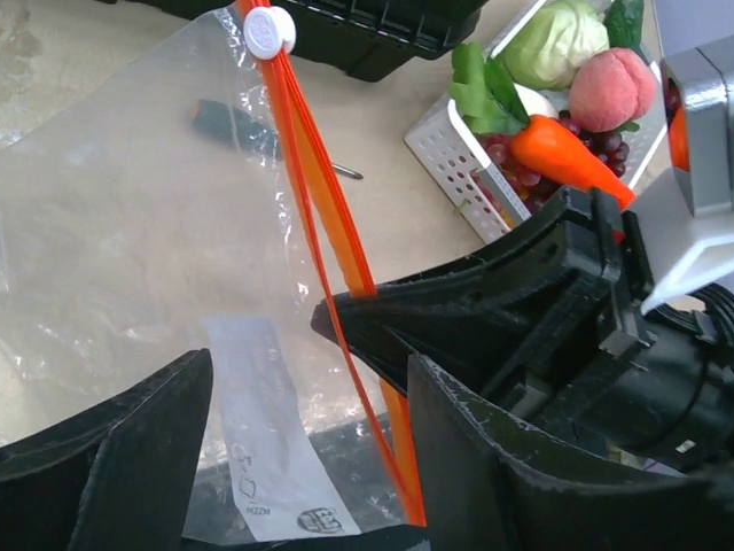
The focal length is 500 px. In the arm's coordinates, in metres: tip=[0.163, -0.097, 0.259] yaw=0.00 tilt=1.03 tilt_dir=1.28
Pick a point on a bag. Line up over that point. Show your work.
Bag: pixel (88, 292)
Where the gripper would land: (175, 345)
Offset right in the picture ≈ -0.062 m
Offset up in the picture ≈ 0.038 m
Picture right, in the arm's axes = (cos(yaw), sin(yaw)) = (cos(0.00), sin(0.00)) = (1.000, 0.000)
Picture up, in the arm's axes = (-sin(yaw), cos(yaw)) = (0.000, 1.000)
Move = offset right × picture right + offset up × picture up = -0.062 × (1.000, 0.000) + 0.038 × (0.000, 1.000) = (-0.062, 0.038) m
New position = tip + move = (0.163, -0.097) + (-0.062, 0.038) = (0.101, -0.059) m
Distance to move = √((-0.062)² + 0.038²) = 0.073 m
Lined up before the move (within 0.02 m)? 0.073 ≥ 0.02, so no
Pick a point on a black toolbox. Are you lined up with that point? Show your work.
Black toolbox: pixel (358, 35)
Where the gripper would land: (175, 345)
Offset right in the picture ≈ 0.104 m
Offset up in the picture ≈ 0.228 m
Picture right, in the arm's axes = (cos(yaw), sin(yaw)) = (cos(0.00), sin(0.00)) = (1.000, 0.000)
Picture up, in the arm's axes = (-sin(yaw), cos(yaw)) = (0.000, 1.000)
Move = offset right × picture right + offset up × picture up = 0.104 × (1.000, 0.000) + 0.228 × (0.000, 1.000) = (0.104, 0.228) m
New position = tip + move = (0.163, -0.097) + (0.104, 0.228) = (0.267, 0.131) m
Distance to move = √(0.104² + 0.228²) = 0.251 m
Lined up (within 0.02 m)? 0.251 ≥ 0.02, so no
